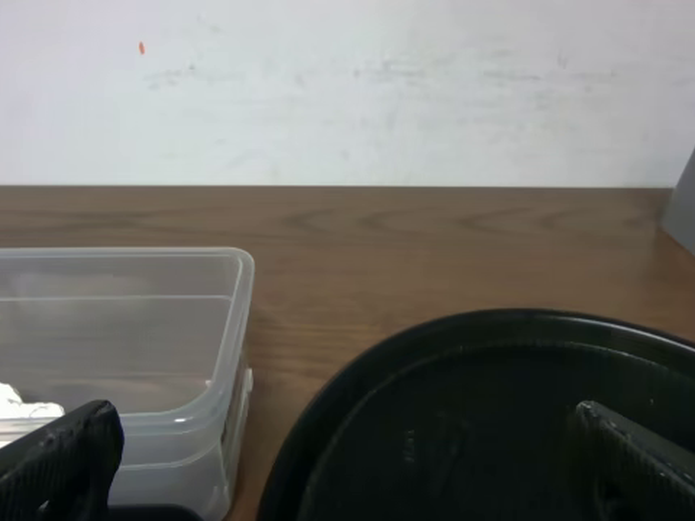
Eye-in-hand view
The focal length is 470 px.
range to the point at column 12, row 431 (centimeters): 18.9
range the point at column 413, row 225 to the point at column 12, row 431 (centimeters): 41.1
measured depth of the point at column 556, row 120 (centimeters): 57.6
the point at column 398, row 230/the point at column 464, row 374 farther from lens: point at column 398, row 230
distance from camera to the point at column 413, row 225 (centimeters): 52.5
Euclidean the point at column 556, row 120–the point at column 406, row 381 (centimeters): 42.3
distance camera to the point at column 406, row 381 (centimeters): 31.7
